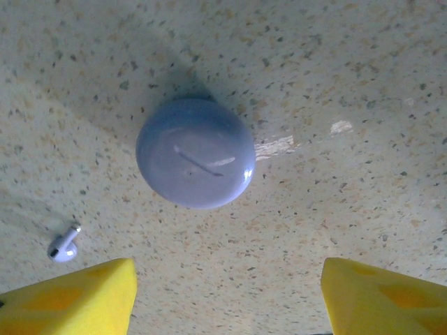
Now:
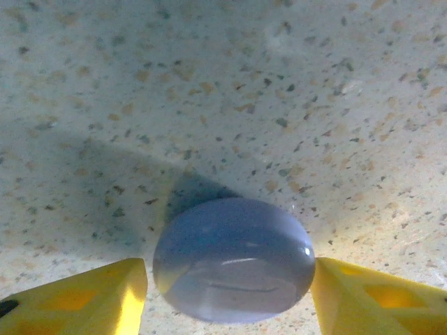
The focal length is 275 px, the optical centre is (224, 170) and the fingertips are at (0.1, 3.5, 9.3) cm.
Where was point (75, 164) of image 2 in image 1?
[112, 29]
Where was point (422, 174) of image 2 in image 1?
[339, 142]
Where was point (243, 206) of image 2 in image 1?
[221, 109]
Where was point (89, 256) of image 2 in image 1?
[81, 115]
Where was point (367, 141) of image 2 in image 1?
[313, 101]
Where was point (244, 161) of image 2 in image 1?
[230, 81]
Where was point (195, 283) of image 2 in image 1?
[166, 145]
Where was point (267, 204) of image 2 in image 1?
[237, 118]
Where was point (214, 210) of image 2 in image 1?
[199, 104]
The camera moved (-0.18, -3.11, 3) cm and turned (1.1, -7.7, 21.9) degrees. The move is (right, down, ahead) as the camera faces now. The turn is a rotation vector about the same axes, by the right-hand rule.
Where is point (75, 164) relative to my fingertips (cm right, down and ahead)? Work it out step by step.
Match in image 1: (112, 29)
Lens distortion: small
With the camera's turn undone = (112, 29) rotated by (-1.1, 7.7, -21.9) degrees = (113, 85)
Disparity in y = 85 − 164 = -79 px
Pixels from centre = 85 − 170 = -85 px
Depth = (focal length × move down − pixels from centre × move ahead) / disparity = (275 × (-3.11) − (-85) × 3) / (-79) = (-855.25 − (-255)) / (-79) = -600.25 / (-79) = 7.6 cm
Right of the camera = (x − centre x) × depth / focal length = (75 − 224) × 7.6 / 275 = -4.1 cm
Down from the camera = (y − centre y) × depth / focal length = (164 − 170) × 7.6 / 275 = -0.2 cm
Offset = (right, down, depth) − fingertips = (-4.1, -0.2, 7.6) − (0.1, 3.5, 9.3) = (-4.2, -3.7, -1.7) cm
If I closed now, would that point be between the fingertips? no
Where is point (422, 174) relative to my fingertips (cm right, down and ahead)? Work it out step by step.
Match in image 1: (339, 142)
Lens distortion: small
With the camera's turn undone = (339, 142) rotated by (-1.1, 7.7, -21.9) degrees = (364, 95)
Disparity in y = 95 − 174 = -79 px
Pixels from centre = 95 − 170 = -75 px
Depth = (focal length × move down − pixels from centre × move ahead) / disparity = (275 × (-3.11) − (-75) × 3) / (-79) = (-855.25 − (-225)) / (-79) = -630.25 / (-79) = 8.0 cm
Right of the camera = (x − centre x) × depth / focal length = (422 − 224) × 8.0 / 275 = 5.8 cm
Down from the camera = (y − centre y) × depth / focal length = (174 − 170) × 8.0 / 275 = 0.1 cm
Offset = (right, down, depth) − fingertips = (5.8, 0.1, 8.0) − (0.1, 3.5, 9.3) = (5.7, -3.4, -1.3) cm
If I closed now, would that point be between the fingertips? no
